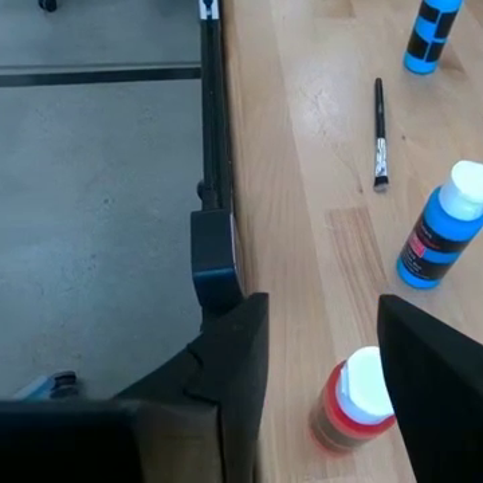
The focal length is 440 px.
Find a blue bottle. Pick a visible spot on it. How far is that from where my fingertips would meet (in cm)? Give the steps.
Where the fingertips would meet: pixel (330, 313), depth ~ 10.9 cm
Blue bottle: pixel (431, 44), depth ~ 40.6 cm
Ahead = object depth - fingertip depth = 40.6 - 10.9 = 29.7 cm
Right of the fingertips ~ 12.3 cm
Down from the fingertips ~ -20.0 cm
Total distance = sqrt(ahead**2 + right**2 + down**2) = sqrt(29.7**2 + 12.3**2 + (-20.0)**2) = 37.9 cm
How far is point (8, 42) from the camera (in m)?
1.763
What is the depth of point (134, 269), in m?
1.245
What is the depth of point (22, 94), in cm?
160.2
